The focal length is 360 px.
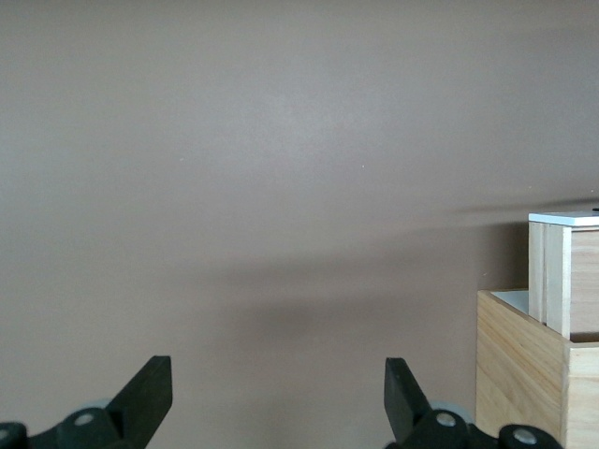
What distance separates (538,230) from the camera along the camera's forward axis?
45.0 cm

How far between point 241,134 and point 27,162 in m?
0.33

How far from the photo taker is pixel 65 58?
0.53 metres

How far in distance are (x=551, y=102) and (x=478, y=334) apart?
0.37 metres

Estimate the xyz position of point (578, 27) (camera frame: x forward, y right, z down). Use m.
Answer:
(0.522, 0.400, -0.291)

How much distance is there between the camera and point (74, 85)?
0.54 m

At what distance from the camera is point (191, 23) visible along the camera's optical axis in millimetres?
523

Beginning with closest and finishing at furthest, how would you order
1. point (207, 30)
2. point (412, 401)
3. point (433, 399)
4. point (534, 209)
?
1. point (412, 401)
2. point (207, 30)
3. point (534, 209)
4. point (433, 399)

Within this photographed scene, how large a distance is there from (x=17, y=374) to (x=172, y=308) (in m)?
0.29

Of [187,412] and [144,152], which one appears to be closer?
[144,152]

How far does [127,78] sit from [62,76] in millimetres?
98

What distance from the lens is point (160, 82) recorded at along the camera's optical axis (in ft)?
1.75

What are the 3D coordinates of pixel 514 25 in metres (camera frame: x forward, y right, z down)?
(0.522, 0.307, -0.295)

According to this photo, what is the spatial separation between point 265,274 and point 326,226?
4.80 inches

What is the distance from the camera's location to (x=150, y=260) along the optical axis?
57.3cm

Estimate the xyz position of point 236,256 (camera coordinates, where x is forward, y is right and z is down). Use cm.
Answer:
(57.1, -10.4, 4.4)

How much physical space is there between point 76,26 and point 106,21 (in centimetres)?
4.5

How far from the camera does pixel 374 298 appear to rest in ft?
1.90

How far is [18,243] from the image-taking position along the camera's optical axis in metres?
0.57

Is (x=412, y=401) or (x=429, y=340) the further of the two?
(x=429, y=340)

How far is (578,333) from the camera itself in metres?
0.42

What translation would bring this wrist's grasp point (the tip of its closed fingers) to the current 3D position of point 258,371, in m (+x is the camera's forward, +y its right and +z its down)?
(0.431, -0.062, 0.174)

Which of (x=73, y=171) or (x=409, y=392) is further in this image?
(x=73, y=171)

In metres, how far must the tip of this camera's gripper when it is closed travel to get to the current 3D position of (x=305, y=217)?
0.41

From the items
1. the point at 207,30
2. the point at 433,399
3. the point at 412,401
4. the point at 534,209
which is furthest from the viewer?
the point at 433,399

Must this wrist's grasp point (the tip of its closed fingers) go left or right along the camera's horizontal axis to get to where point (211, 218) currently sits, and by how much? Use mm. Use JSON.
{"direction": "left", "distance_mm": 130}

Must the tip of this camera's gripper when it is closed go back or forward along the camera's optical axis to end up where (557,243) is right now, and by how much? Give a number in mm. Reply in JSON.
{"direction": "forward", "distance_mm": 250}
